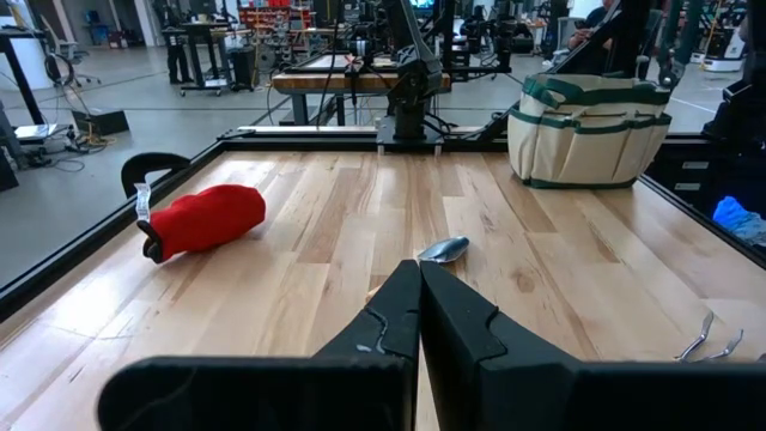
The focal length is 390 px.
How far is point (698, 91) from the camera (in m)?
3.315
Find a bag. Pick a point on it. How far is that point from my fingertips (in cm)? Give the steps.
Where the fingertips would meet: at (421, 287), depth ≈ 11.0 cm
Bag: at (585, 129), depth ≈ 52.4 cm
Forward = object depth − fingertip depth = 52.4 − 11.0 = 41.4 cm
Right of the fingertips ≈ 26.2 cm
Down from the fingertips ≈ -14.1 cm
Straight-line distance = √(forward² + right² + down²) = √(41.4² + 26.2² + (-14.1)²) = 51.0 cm
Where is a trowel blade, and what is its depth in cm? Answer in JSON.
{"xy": [443, 250], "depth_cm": 41.2}
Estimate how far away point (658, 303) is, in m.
0.357
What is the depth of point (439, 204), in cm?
55.0
